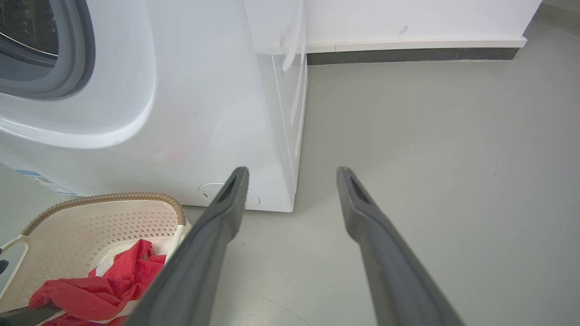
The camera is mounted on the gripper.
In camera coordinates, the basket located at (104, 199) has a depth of 376 mm.
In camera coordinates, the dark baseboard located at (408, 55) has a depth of 738 mm.
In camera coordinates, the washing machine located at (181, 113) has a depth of 249 mm.
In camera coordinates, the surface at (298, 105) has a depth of 512 mm.
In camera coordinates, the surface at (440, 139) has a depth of 552 mm.
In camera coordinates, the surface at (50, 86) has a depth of 263 mm.
